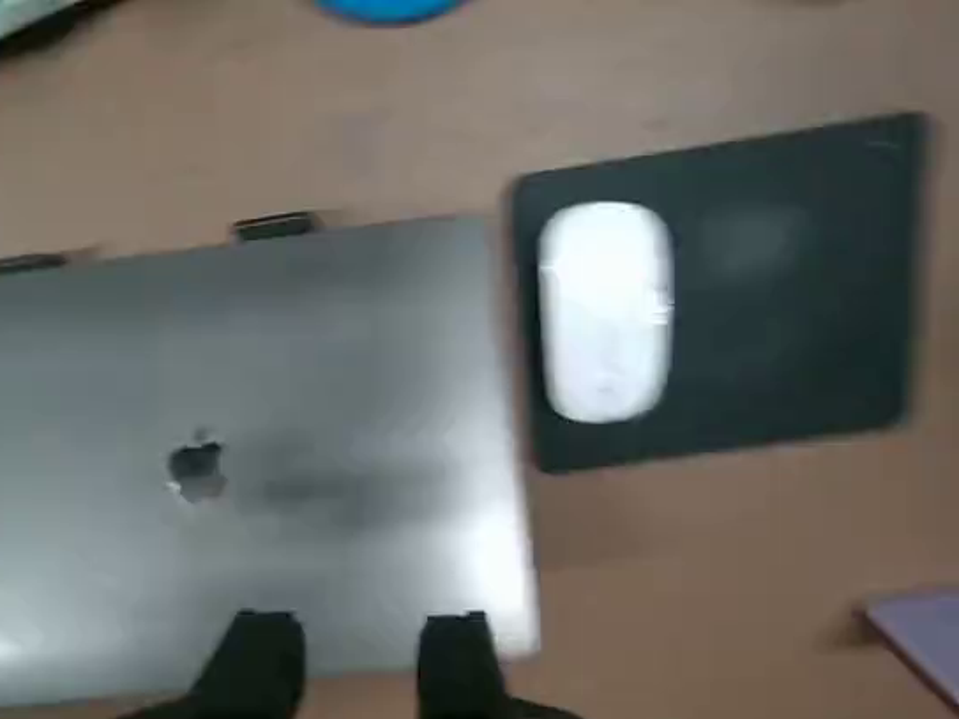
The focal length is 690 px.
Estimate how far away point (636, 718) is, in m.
0.447
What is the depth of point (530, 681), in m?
0.441
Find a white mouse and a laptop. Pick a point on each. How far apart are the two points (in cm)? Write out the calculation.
White mouse: pixel (604, 251), depth ≈ 33.6 cm
Laptop: pixel (154, 446), depth ≈ 33.4 cm
Gap across the image ≈ 24.1 cm
Depth gap = 33.6 - 33.4 = 0.2 cm
Straight-line distance = √(gap across the image² + depth gap²) = √(24.1² + 0.2²) = 24.1 cm
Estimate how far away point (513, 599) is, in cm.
32.4
